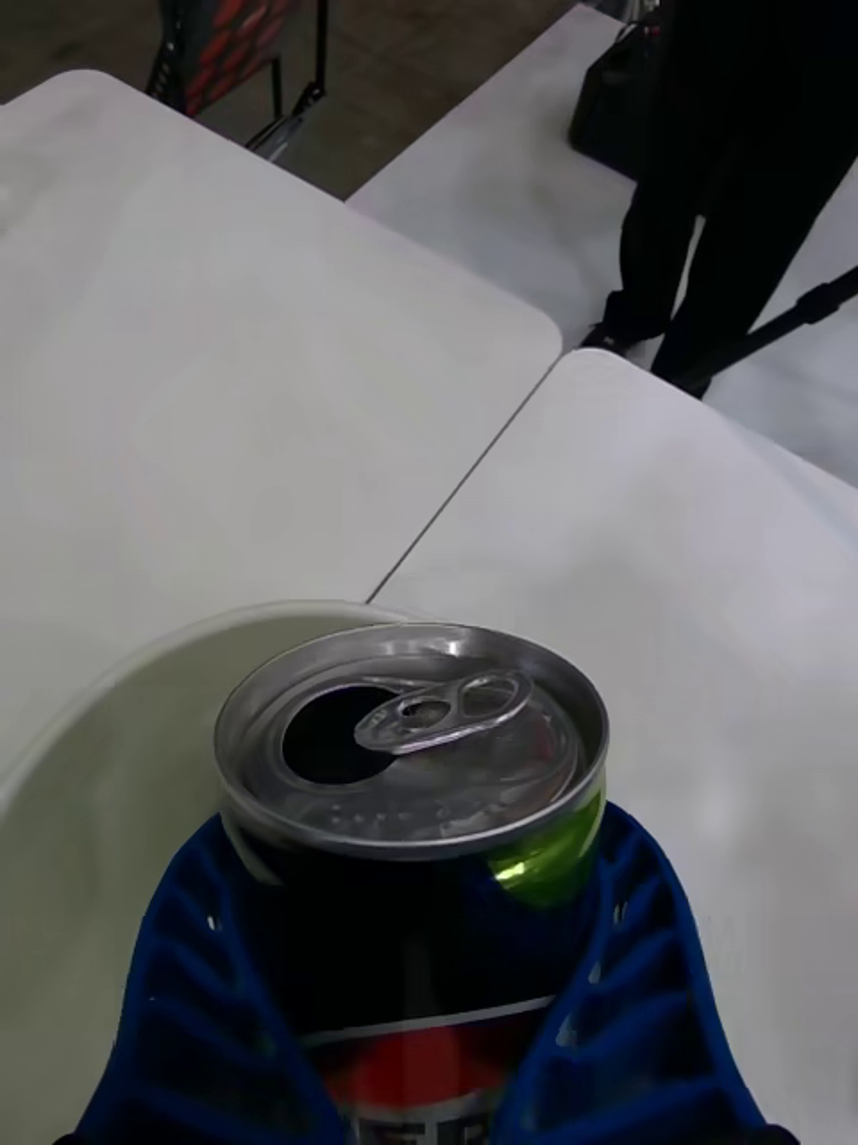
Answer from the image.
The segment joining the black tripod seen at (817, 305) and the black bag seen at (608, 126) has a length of 116 cm.
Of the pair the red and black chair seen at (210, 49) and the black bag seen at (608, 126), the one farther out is the black bag.
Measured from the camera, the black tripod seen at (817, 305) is 113 cm away.
